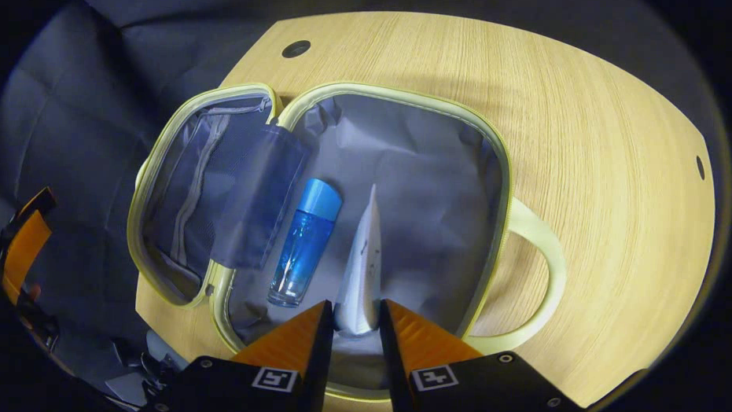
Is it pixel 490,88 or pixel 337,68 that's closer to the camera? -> pixel 490,88
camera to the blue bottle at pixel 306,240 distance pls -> 22.5 centimetres
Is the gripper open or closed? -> The gripper is partly open, with the white tube between its fingertips.
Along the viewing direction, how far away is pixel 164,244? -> 25.1 centimetres
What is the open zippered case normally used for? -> It is normally used for storing and carrying toiletries or cosmetics.
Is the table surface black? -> No, the table surface is a light wood colour.
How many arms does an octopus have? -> Eight arms
